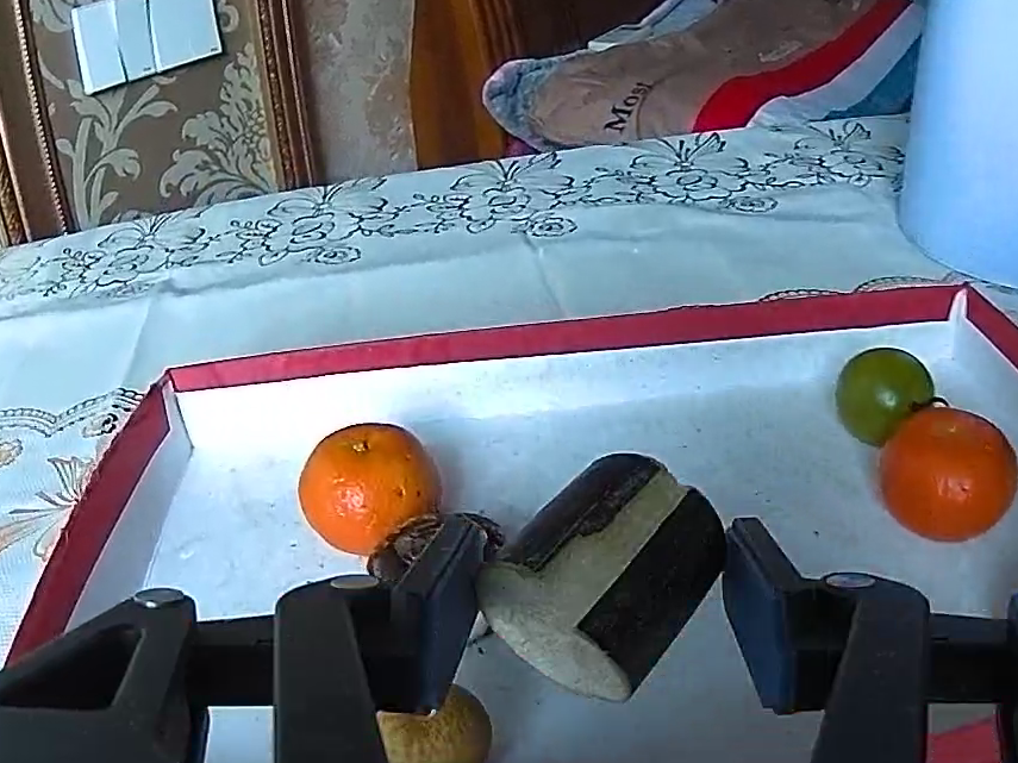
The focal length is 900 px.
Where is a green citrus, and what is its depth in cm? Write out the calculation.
Position in the image: (882, 394)
Opposite edges: (839, 422), (917, 360)
Size in the image = sqrt((917 - 839)^2 + (422 - 360)^2) = 100 px
Real size ≈ 3.5 cm
Distance from the camera = focal length * real size / size in the image = 900 * 3.5 / 100 = 31.5 cm
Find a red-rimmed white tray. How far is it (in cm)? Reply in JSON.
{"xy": [564, 338], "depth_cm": 32.4}
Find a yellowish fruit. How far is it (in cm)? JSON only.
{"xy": [439, 743], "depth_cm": 17.6}
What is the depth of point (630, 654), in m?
0.129
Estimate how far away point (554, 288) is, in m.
0.429
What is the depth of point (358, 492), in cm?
25.1
